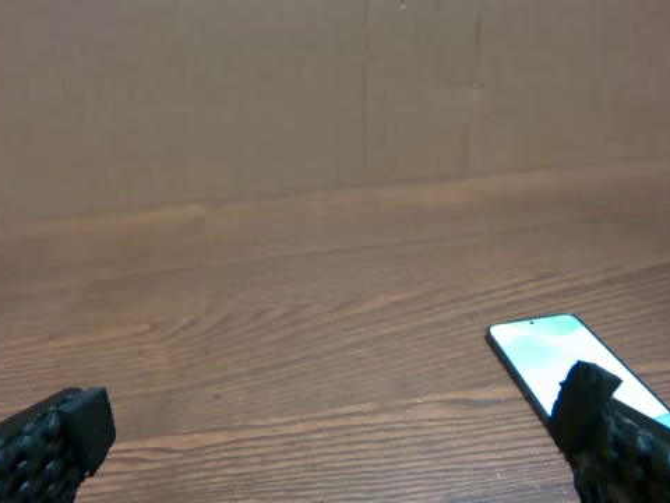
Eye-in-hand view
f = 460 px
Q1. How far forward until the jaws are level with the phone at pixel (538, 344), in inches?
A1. 8.0 in

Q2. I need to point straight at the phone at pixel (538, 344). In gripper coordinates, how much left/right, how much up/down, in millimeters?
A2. right 164 mm; down 137 mm

